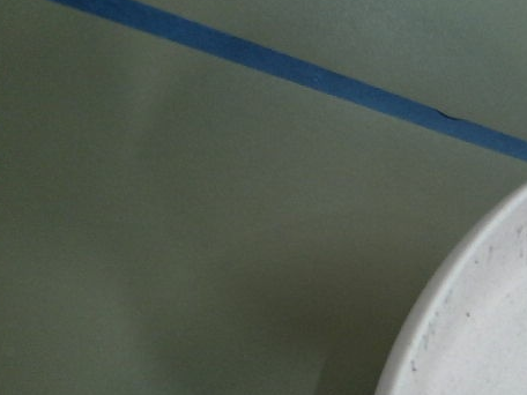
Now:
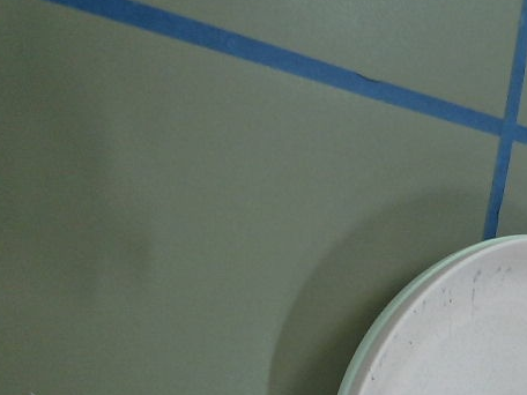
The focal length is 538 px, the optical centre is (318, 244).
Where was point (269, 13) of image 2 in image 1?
[357, 47]
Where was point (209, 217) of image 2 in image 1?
[282, 251]
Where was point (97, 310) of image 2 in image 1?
[168, 338]
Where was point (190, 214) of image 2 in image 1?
[263, 247]
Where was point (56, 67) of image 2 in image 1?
[145, 97]
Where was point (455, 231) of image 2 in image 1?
hidden
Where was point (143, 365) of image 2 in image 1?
[207, 394]
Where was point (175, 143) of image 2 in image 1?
[254, 177]
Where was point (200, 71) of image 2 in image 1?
[284, 104]
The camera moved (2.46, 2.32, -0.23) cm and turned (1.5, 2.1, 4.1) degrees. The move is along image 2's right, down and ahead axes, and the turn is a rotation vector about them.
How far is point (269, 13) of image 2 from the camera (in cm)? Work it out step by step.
Same point in image 1: (357, 47)
Lens distortion: small
With the camera's turn undone = (357, 47) rotated by (-1.5, -2.1, -4.1) degrees = (323, 62)
Shift in x = 323 − 269 = 54 px
Pixels from centre = 323 − 318 = 5 px
Depth = (focal length × move right − pixels from centre × move ahead) / shift = (538 × 2.46 − 5 × (-0.23)) / 54 = (1323.48 − (-1.15)) / 54 = 1324.63 / 54 = 24.5 cm
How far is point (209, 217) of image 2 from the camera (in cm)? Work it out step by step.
Same point in image 1: (282, 251)
Lens distortion: small
With the camera's turn undone = (282, 251) rotated by (-1.5, -2.1, -4.1) degrees = (263, 268)
Shift in x = 263 − 209 = 54 px
Pixels from centre = 263 − 318 = -55 px
Depth = (focal length × move right − pixels from centre × move ahead) / shift = (538 × 2.46 − (-55) × (-0.23)) / 54 = (1323.48 − 12.65) / 54 = 1310.83 / 54 = 24.3 cm
